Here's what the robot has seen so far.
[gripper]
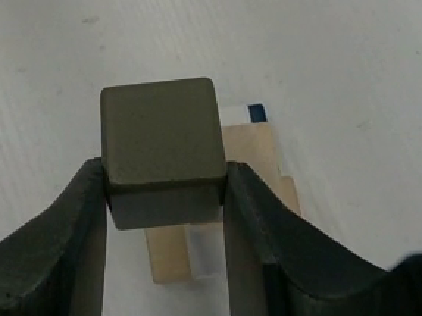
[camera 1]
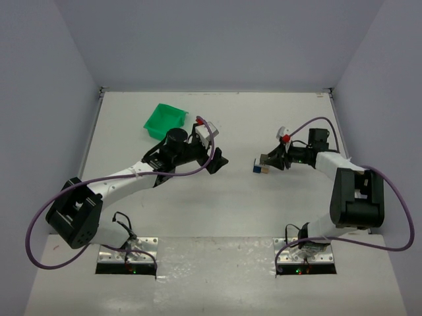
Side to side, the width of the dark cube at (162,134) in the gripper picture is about 2.7 centimetres.
